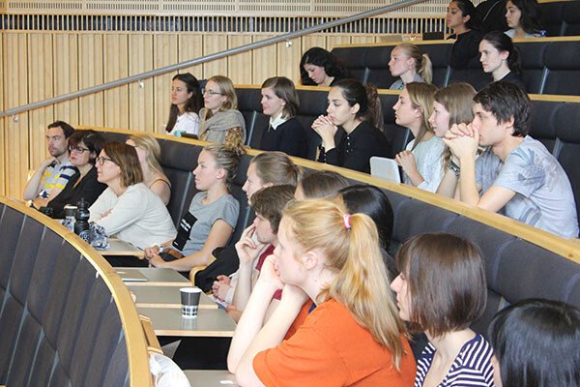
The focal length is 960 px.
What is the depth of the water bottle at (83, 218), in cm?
440.2
